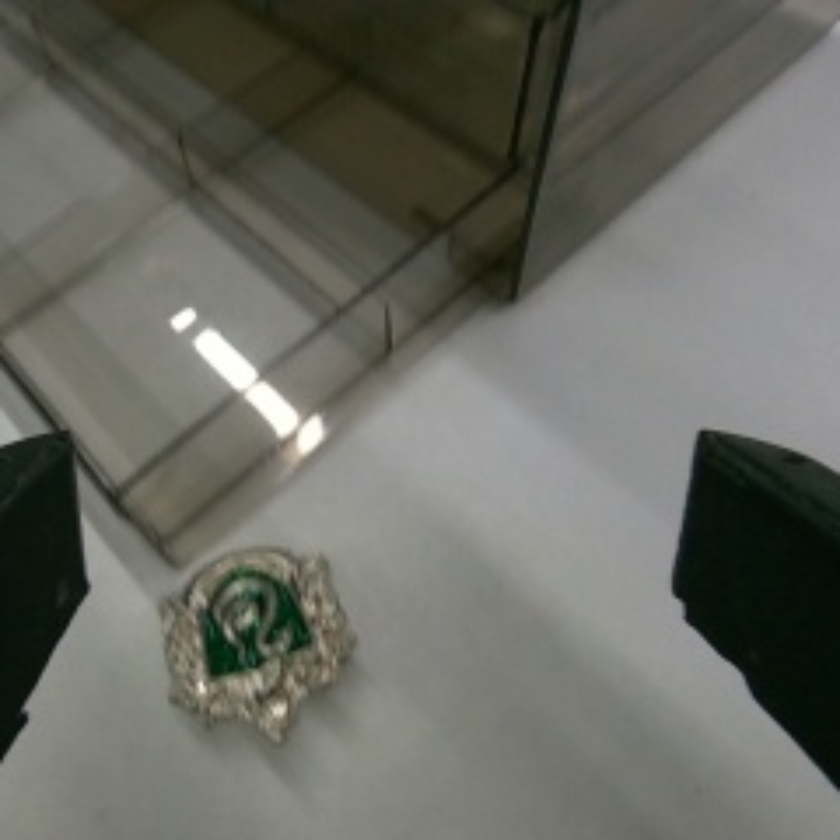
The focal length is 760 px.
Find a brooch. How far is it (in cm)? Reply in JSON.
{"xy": [257, 642], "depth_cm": 13.3}
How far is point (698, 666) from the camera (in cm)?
13.4
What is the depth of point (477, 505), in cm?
15.3
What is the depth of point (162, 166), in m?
0.208
